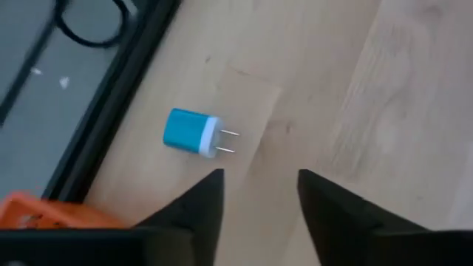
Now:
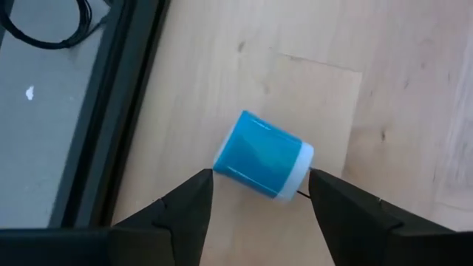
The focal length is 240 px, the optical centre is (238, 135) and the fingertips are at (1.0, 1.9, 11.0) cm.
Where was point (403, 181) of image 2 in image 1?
[296, 161]
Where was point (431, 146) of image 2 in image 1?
[318, 141]
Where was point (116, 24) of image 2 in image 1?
[132, 35]
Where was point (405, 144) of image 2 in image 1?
[301, 137]
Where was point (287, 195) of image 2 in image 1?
[204, 150]
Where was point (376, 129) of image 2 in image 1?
[284, 124]
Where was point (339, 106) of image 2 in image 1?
[262, 106]
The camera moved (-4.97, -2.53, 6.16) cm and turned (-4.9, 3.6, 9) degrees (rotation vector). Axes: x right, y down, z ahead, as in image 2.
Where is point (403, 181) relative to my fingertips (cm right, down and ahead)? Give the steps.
Match in image 1: (296, 161)
Lens distortion: small
With the camera's turn undone = (296, 161) rotated by (4.9, -3.6, -9) degrees = (282, 132)
Parallax in x = 282 - 403 = -121 px
Pixels from centre = 282 - 238 = 44 px
Depth = (focal length · move right - pixels from centre · move ahead) / parallax = (240 · (-4.97) - 44 · 6.16) / (-121) = (-1192.8 - 271.04) / (-121) = -1463.84 / (-121) = 12.1 cm
Right of the camera = (x - centre x) · depth / focal length = (403 - 238) · 12.1 / 240 = 8.3 cm
Down from the camera = (y - centre y) · depth / focal length = (181 - 135) · 12.1 / 240 = 2.3 cm
From the fingertips = (right, down, depth) - fingertips = (8.3, 2.3, 12.1) - (1.0, 1.9, 11.0) = (7.3, 0.4, 1.1) cm
Between the fingers? no
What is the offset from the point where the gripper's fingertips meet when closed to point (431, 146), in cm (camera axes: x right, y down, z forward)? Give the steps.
Match in image 1: (318, 141)
Lens distortion: small
With the camera's turn undone = (318, 141) rotated by (4.9, -3.6, -9) degrees = (300, 109)
Parallax in x = 300 - 431 = -131 px
Pixels from centre = 300 - 238 = 62 px
Depth = (focal length · move right - pixels from centre · move ahead) / parallax = (240 · (-4.97) - 62 · 6.16) / (-131) = (-1192.8 - 381.92) / (-131) = -1574.72 / (-131) = 12.0 cm
Right of the camera ≈ 9.8 cm
Down from the camera ≈ 0.5 cm
From the fingertips = (right, down, depth) - fingertips = (9.8, 0.5, 12.0) - (1.0, 1.9, 11.0) = (8.8, -1.4, 1.0) cm
Between the fingers? no
